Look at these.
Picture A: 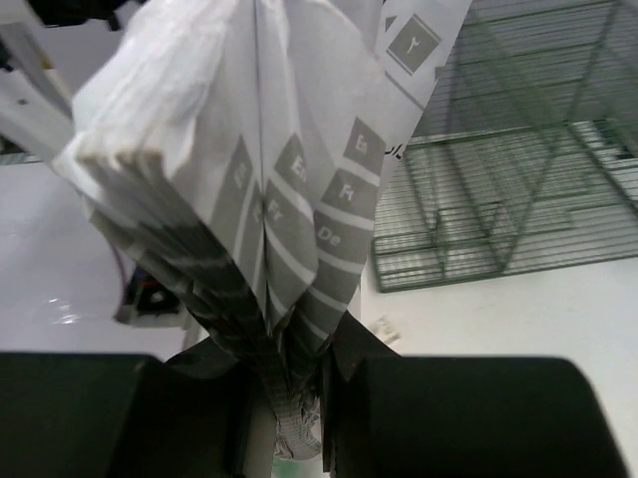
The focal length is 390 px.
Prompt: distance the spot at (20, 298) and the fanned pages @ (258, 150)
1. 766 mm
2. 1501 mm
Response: 1

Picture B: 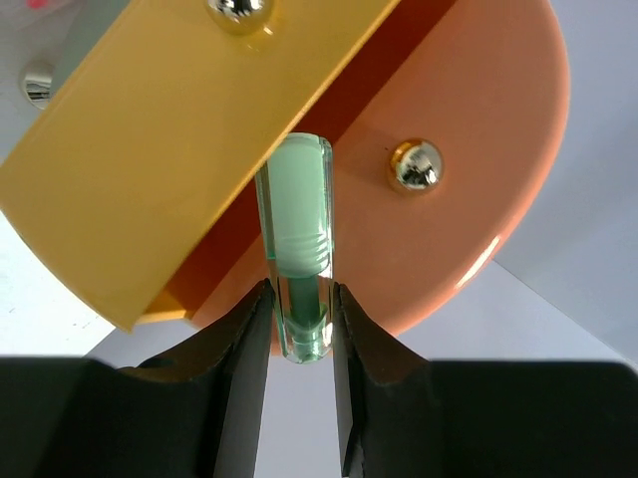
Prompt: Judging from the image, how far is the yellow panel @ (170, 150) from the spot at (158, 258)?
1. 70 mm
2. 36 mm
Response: 2

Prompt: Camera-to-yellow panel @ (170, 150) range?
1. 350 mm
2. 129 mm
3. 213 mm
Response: 2

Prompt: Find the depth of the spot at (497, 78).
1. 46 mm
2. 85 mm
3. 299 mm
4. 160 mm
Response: 4

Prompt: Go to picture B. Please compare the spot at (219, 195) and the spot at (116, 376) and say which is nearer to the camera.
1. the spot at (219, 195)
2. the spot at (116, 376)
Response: 2

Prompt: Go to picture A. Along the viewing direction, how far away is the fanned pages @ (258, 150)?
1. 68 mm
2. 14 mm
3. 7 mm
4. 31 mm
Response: 1

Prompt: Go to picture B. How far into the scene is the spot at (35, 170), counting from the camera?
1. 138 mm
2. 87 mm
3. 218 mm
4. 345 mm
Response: 1

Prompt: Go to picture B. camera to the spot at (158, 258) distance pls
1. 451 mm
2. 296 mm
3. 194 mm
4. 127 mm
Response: 4

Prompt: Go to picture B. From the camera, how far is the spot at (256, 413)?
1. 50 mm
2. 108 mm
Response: 2

